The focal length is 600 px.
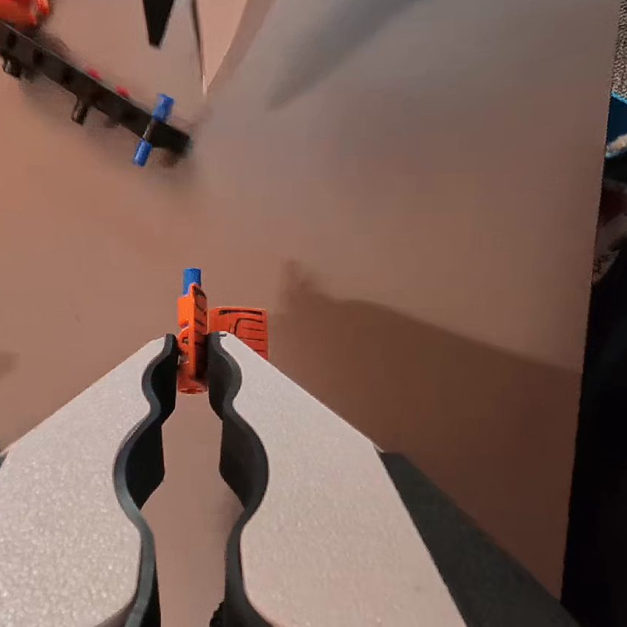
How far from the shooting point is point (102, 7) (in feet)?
0.844

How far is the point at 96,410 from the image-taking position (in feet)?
0.321

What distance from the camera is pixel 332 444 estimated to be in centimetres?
9.8

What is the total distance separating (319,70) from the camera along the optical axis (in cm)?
23.7

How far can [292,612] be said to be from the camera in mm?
67

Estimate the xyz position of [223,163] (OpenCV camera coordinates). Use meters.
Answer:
(-0.035, -0.053, 0.226)

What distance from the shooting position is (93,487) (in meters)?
0.081

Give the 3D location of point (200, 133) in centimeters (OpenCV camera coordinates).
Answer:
(-4.5, -6.5, 23.1)

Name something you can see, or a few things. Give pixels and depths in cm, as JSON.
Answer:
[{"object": "table", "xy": [369, 190], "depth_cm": 21.8}]

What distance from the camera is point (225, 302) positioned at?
206 millimetres

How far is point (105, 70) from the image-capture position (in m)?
0.246
